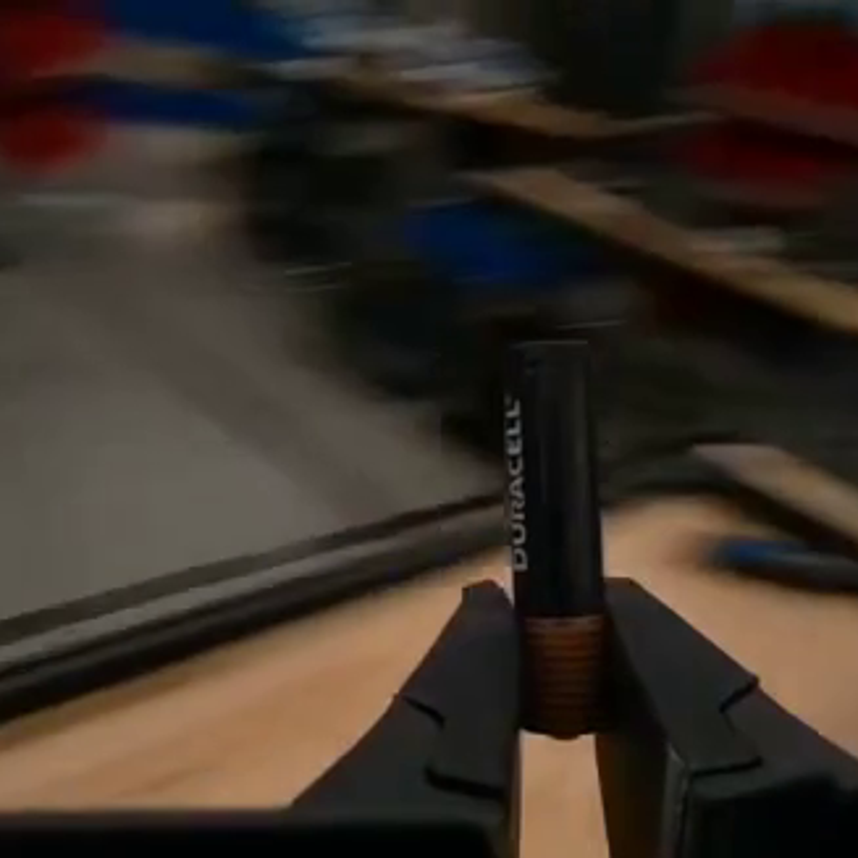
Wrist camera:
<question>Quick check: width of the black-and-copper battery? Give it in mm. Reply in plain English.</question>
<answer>Somewhere near 10 mm.</answer>
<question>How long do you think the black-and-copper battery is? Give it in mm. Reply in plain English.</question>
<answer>It measures roughly 44 mm.</answer>
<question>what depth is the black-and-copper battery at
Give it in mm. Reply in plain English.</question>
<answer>Approximately 97 mm.</answer>
